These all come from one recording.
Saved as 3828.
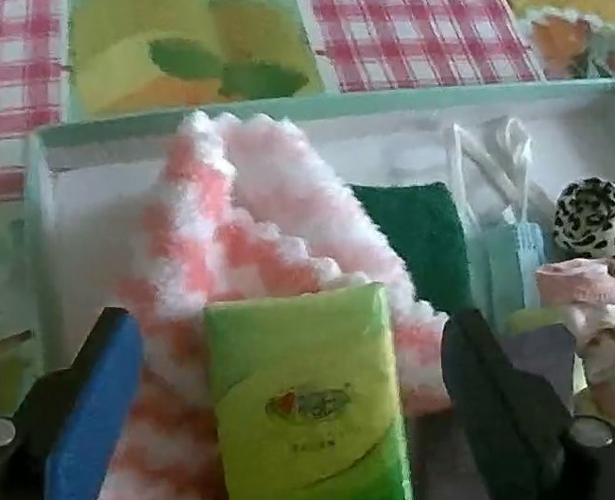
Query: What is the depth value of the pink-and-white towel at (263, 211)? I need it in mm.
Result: The camera is 169 mm from the pink-and-white towel at (263, 211).
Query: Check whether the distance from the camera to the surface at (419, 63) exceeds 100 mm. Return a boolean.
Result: True
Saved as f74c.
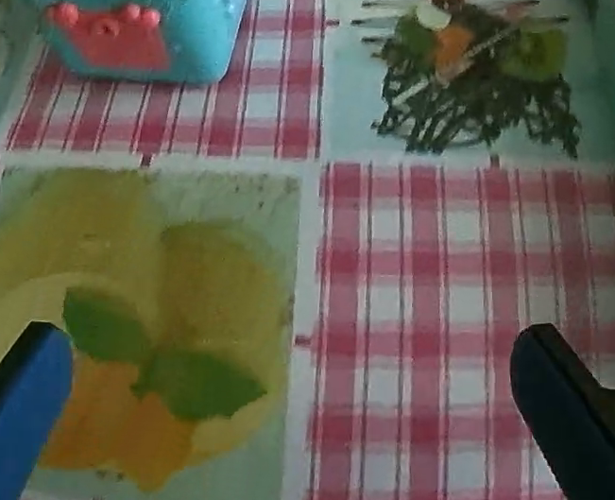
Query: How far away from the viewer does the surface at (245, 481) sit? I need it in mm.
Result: The camera is 164 mm from the surface at (245, 481).
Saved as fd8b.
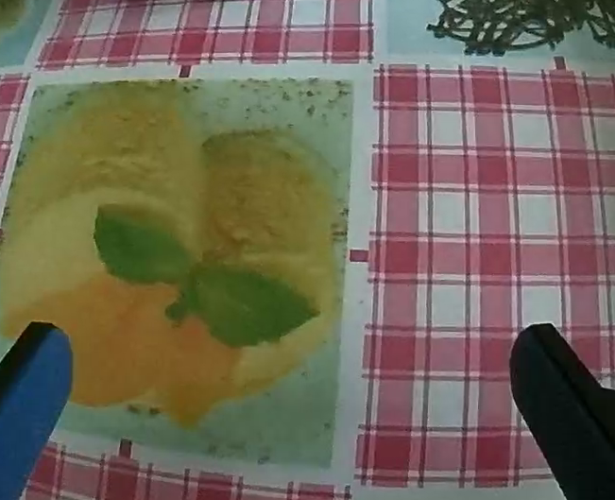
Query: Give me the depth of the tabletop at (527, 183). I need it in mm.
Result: That's 161 mm.
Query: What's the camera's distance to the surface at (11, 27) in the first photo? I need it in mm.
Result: Roughly 227 mm.
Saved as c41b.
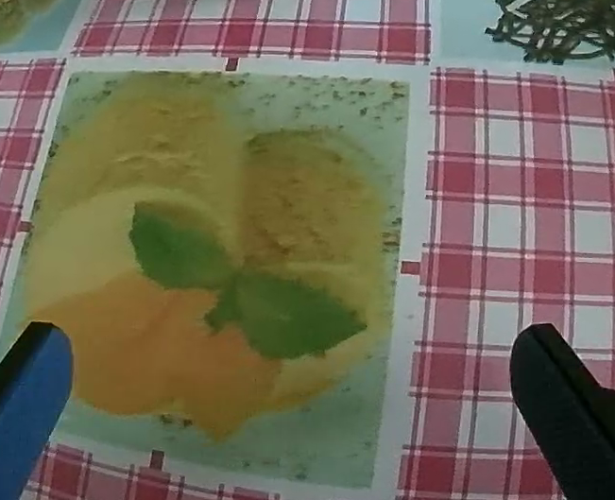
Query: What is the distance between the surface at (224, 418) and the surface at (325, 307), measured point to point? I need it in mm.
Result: About 40 mm, straight-line.
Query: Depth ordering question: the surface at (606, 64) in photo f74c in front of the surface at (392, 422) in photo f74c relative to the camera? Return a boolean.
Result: False
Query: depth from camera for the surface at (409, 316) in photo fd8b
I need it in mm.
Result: 154 mm, roughly.
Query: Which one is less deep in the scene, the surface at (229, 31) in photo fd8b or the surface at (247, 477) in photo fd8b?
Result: The nearer one is the surface at (247, 477) in photo fd8b.
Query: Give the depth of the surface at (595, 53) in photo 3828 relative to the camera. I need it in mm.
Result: About 316 mm from the camera.
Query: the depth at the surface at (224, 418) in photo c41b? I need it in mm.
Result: That's 147 mm.
